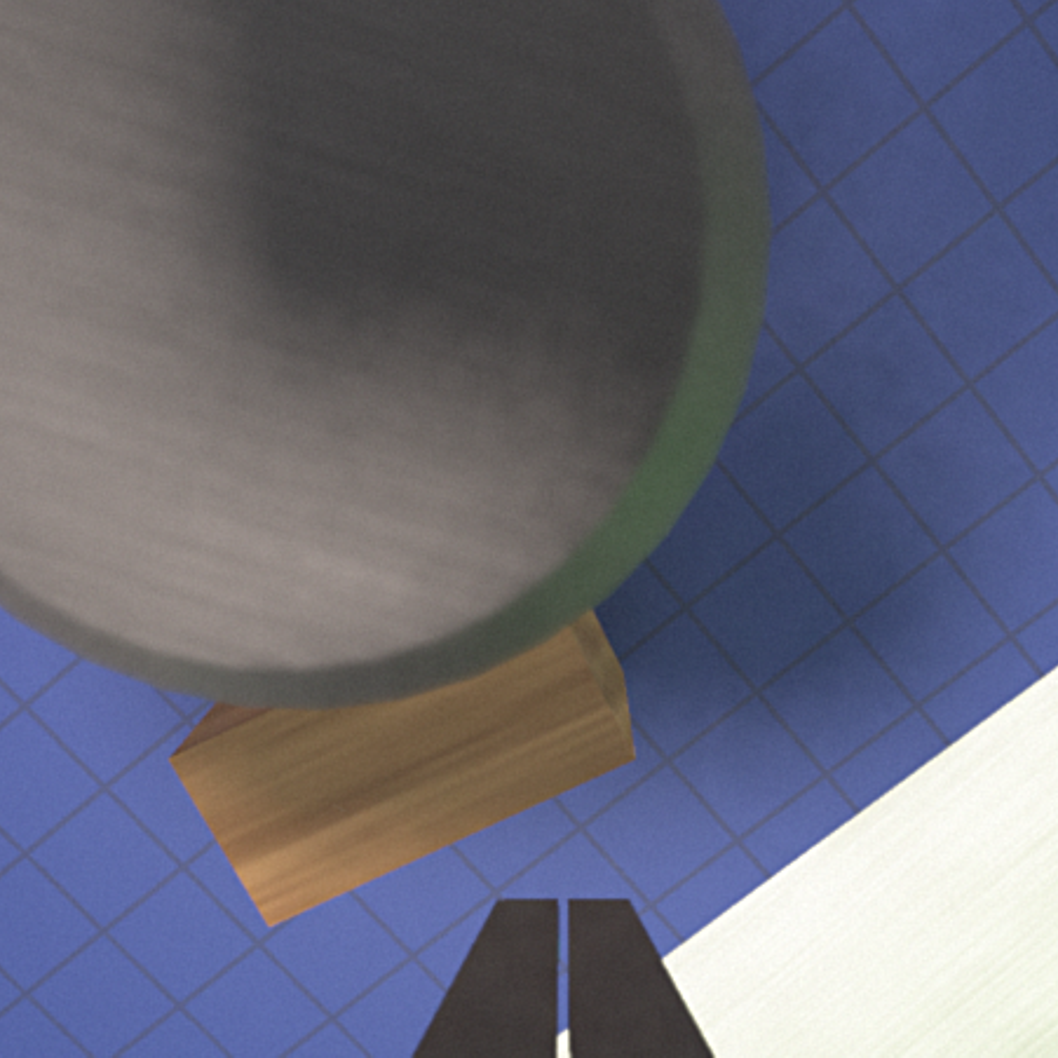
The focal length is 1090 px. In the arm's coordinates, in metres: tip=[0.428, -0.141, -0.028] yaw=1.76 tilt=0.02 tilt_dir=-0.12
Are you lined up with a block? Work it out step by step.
Block: pixel (402, 768)
Where the gripper would land: (564, 707)
Offset right in the image ≈ -0.023 m
Offset up in the image ≈ 0.005 m (measured parallel to the ground, though from here the point appears below the landing spot)
Image right, in the arm's axes = (cos(yaw), sin(yaw)) = (cos(1.76), sin(1.76)) = (-0.188, 0.982)
Image up, in the arm's axes = (-sin(yaw), cos(yaw)) = (-0.982, -0.188)
Move = offset right · image right + offset up · image up = -0.023 · (-0.188, 0.982) + 0.005 · (-0.982, -0.188) = (-0.001, -0.024) m
Target = tip + move = (0.428, -0.141) + (-0.001, -0.024) = (0.427, -0.165) m
Distance to move = √((-0.001)² + (-0.024)²) = 0.024 m
Lined up (within 0.02 m)? 0.024 ≥ 0.02, so no
